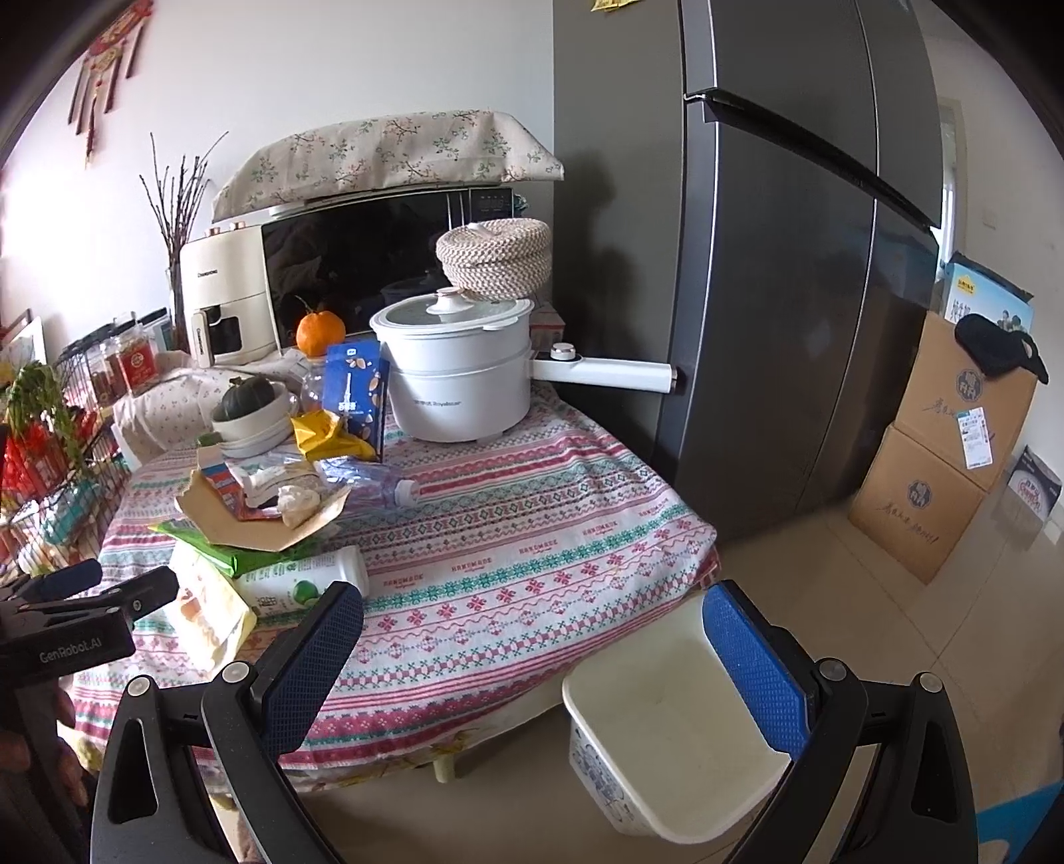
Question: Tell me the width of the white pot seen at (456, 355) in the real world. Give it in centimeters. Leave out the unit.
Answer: 19

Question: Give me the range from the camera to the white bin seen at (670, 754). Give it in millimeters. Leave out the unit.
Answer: 408

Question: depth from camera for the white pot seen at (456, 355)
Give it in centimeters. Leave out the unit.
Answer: 49

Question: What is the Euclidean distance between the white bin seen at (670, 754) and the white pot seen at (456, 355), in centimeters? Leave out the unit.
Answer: 58

